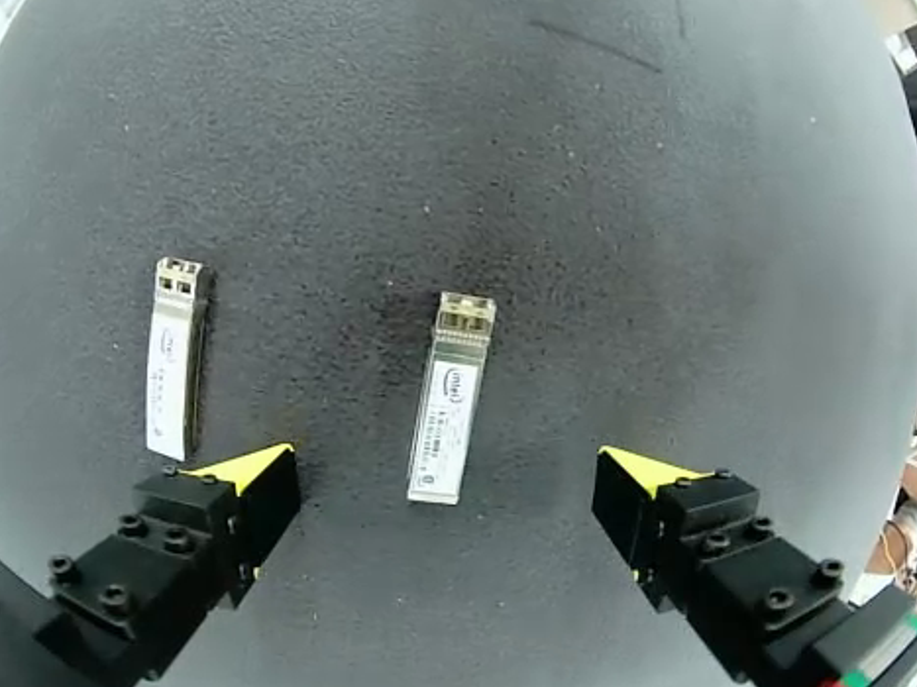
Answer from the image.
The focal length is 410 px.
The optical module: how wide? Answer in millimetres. 15
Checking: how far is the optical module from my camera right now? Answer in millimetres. 104
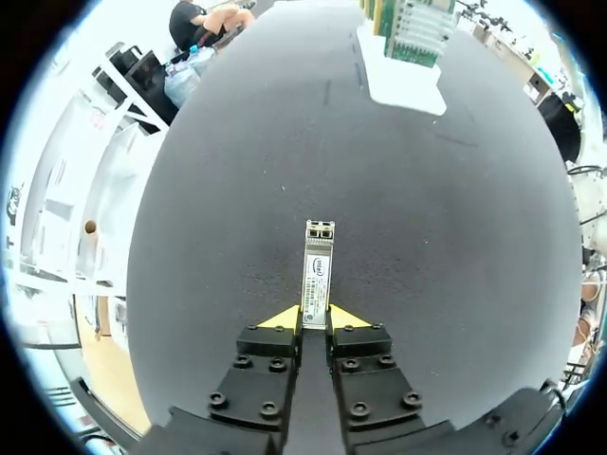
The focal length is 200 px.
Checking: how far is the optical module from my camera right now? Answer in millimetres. 102
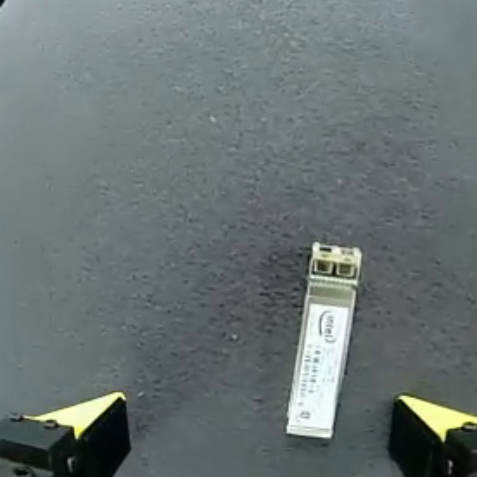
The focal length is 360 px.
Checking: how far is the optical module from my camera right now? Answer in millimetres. 100
